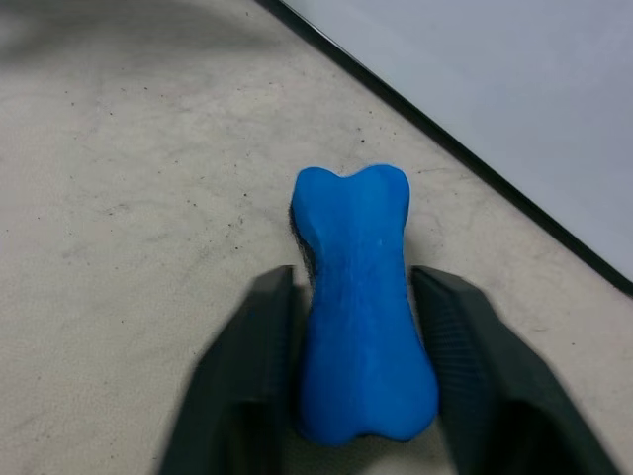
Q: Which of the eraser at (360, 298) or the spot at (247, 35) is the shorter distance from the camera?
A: The eraser at (360, 298)
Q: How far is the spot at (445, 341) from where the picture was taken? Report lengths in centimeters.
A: 8.1 cm
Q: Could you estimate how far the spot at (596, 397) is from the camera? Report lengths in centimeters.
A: 11.5 cm
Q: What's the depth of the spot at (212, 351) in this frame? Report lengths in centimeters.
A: 6.8 cm
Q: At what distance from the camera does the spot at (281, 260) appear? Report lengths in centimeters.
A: 11.9 cm
